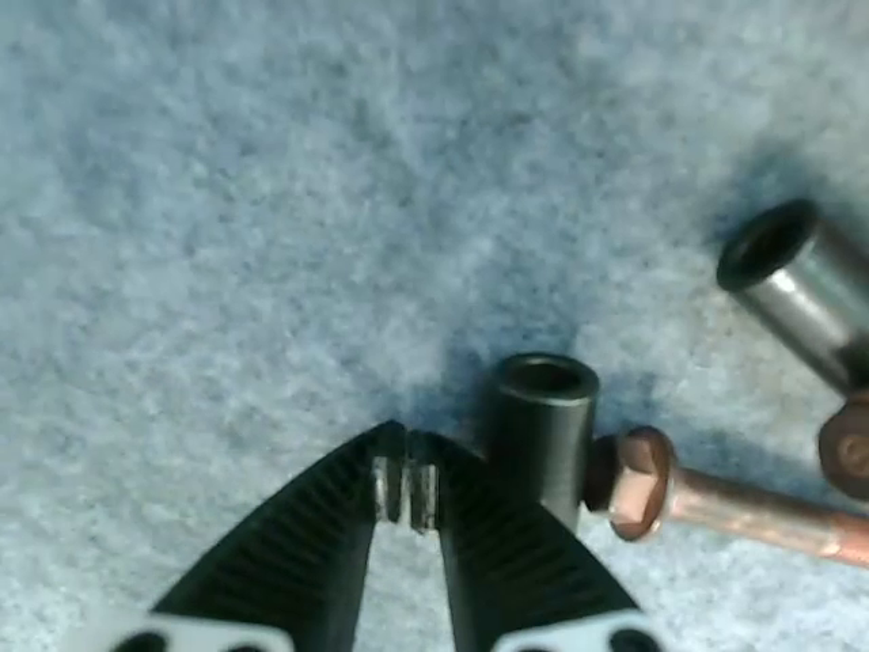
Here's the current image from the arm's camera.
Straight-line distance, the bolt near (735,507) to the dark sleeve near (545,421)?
approximately 4.2 cm
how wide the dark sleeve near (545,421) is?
approximately 1.7 cm
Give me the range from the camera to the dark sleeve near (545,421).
approximately 9.8 cm
